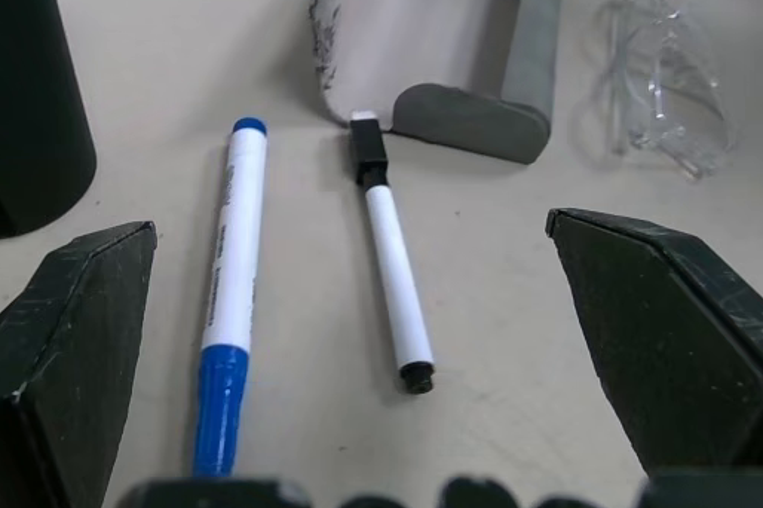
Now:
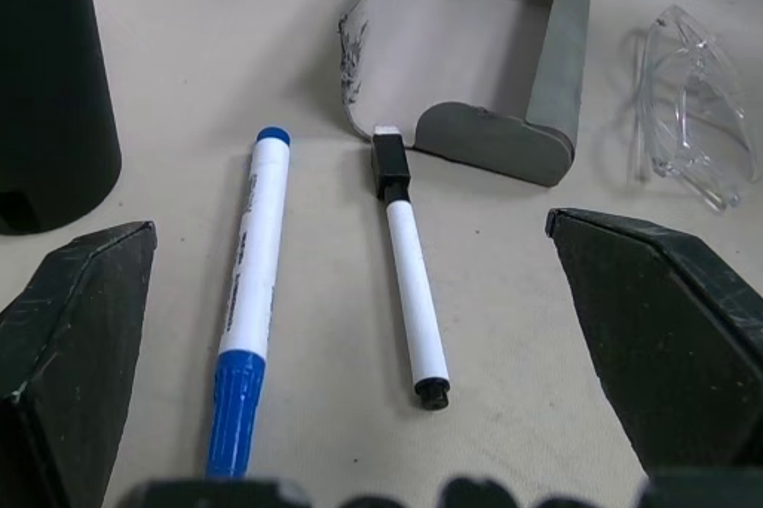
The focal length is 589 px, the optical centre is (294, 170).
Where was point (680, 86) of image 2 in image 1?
[654, 58]
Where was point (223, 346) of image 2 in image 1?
[206, 341]
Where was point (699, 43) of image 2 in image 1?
[672, 14]
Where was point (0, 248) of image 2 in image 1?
out of view
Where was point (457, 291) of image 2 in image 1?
[440, 274]
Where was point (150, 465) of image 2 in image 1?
[140, 464]
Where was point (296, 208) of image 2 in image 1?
[275, 198]
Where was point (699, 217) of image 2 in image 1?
[676, 187]
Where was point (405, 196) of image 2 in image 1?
[384, 181]
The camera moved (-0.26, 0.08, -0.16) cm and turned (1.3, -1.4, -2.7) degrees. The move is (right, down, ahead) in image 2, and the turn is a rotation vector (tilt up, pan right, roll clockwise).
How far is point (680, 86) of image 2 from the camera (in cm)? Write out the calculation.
In image 1: (654, 58)
Lens distortion: small
Without the rotation = (654, 58) rotated by (-1.3, 1.4, 2.7) degrees = (677, 88)
Disparity in x = 677 − 680 = -3 px, too small to triangulate
Estimated depth ≈ 24.4 cm
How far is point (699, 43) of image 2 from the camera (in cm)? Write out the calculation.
In image 1: (672, 14)
Lens distortion: small
Without the rotation = (672, 14) rotated by (-1.3, 1.4, 2.7) degrees = (697, 44)
Disparity in x = 697 − 699 = -2 px, too small to triangulate
Estimated depth ≈ 27.0 cm
